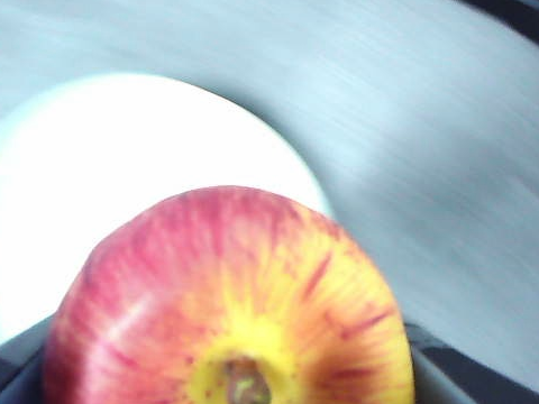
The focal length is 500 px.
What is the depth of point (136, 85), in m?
0.261
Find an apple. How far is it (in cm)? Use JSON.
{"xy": [229, 314], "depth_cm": 9.4}
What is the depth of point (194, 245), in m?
0.097
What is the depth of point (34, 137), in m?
0.271
